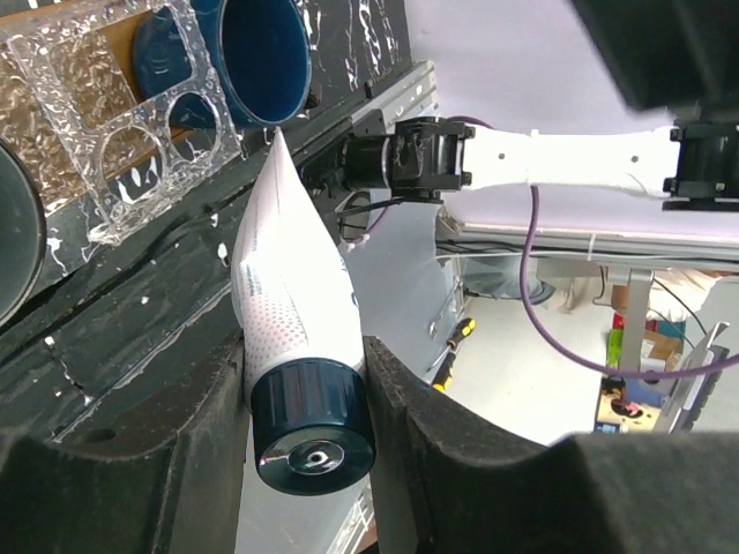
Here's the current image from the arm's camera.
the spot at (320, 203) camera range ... 22.0 inches
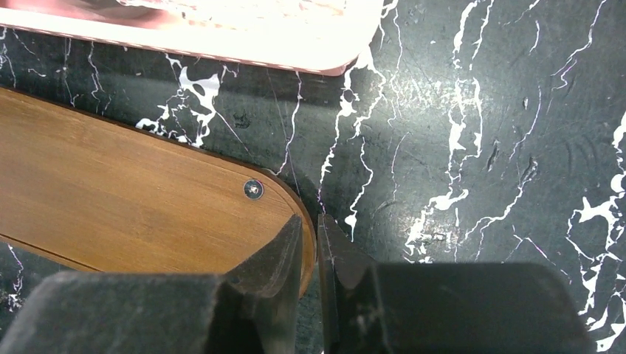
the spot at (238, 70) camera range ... 7.7 inches
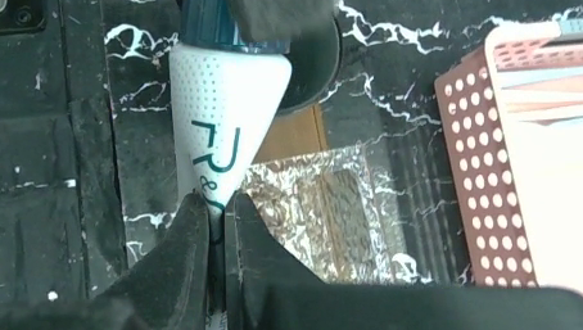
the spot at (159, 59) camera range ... 16.0 inches
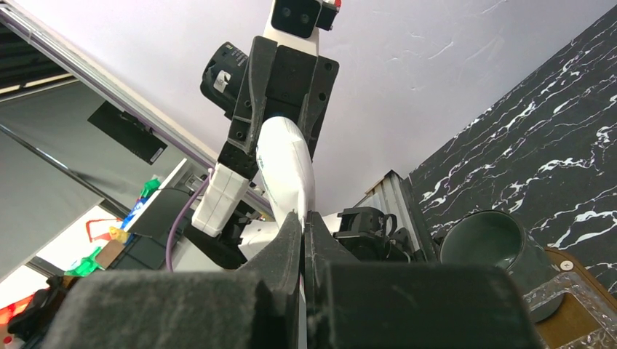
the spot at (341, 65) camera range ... 27.7 inches
